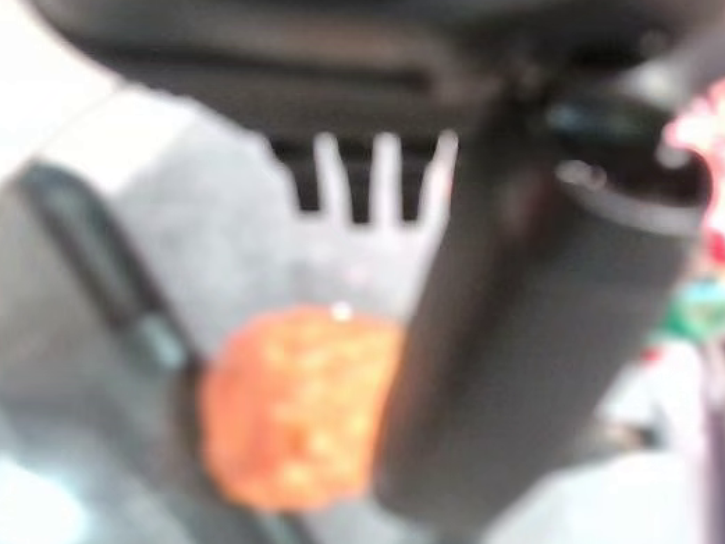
Q1. Along the viewing direction, how far away is the spot at column 458, row 146? Report lengths in millimetres. Number only.
A1. 63

Q2. Estimate the camera's range to the spot at column 639, row 71. Report lengths in millimetres. Number only.
A2. 47

Q3. If I'm looking through this camera, how far away is the spot at column 493, row 322? Report lengths in millimetres. Number only.
A3. 56

Q4. Okay, the spot at column 429, row 160 versus the spot at column 430, row 425: which one's closer to the camera?
A4. spot at column 430, row 425

Q5. Please compare the spot at column 418, row 509 and the spot at column 372, row 141 and say which is nearer to the camera.
A5. spot at column 418, row 509

Q6. Measure the spot at column 418, row 509 to the spot at column 639, row 71, straight line. Report lengths in millimetres. Number only.
A6. 89

Q7. Between the spot at column 372, row 141 and the spot at column 430, row 425, how far is it? Report lengths in millimetres. Number only.
A7. 87

